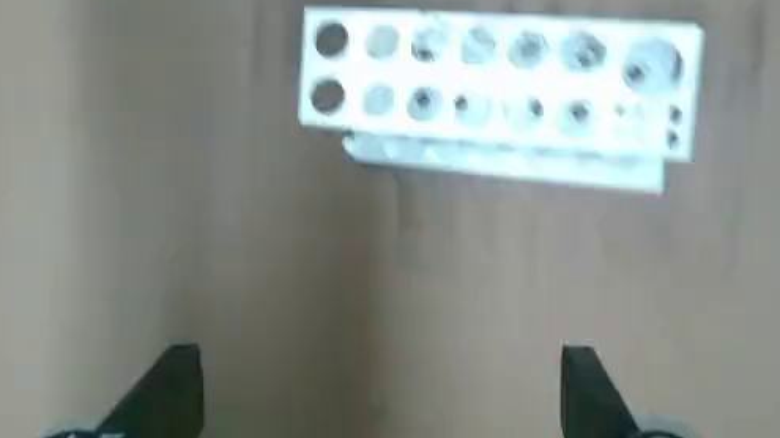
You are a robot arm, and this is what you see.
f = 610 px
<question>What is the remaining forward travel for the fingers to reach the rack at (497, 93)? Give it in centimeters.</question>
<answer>19.2 centimeters</answer>
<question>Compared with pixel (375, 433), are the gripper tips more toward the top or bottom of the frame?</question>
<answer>top</answer>
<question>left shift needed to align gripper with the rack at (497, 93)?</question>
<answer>no</answer>
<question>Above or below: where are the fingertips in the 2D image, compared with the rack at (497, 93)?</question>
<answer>below</answer>
